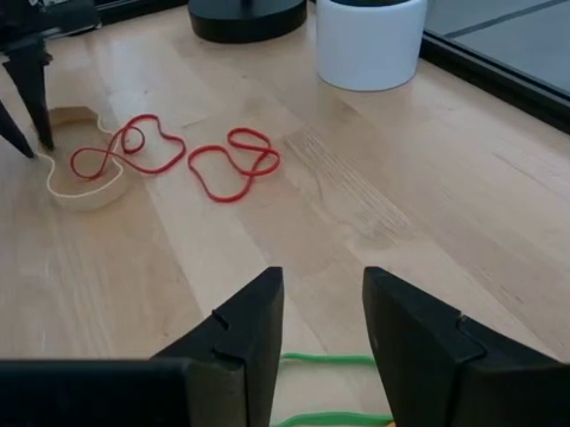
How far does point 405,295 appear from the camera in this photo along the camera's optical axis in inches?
3.32

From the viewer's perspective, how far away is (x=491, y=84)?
0.34 meters

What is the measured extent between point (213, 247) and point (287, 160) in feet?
0.31

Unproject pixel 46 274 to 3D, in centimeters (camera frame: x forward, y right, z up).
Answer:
(24.0, -15.0, -3.9)

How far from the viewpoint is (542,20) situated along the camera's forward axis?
7.714 feet

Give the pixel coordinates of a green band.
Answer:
[324,356]

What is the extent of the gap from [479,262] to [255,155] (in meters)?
0.18

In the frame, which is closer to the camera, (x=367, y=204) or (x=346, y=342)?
(x=346, y=342)

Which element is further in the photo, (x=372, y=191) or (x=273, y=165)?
(x=273, y=165)

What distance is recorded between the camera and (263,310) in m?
0.08

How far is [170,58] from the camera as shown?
1.445 feet

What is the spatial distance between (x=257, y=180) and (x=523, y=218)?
0.587 ft

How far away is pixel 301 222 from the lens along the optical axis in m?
0.25

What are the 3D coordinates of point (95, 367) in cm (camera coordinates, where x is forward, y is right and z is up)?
(3.5, -1.7, -1.4)

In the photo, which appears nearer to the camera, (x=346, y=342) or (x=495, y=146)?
(x=346, y=342)

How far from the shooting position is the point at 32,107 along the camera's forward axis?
0.30 meters

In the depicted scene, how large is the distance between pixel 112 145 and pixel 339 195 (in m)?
0.20

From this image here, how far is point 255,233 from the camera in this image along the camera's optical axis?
250mm
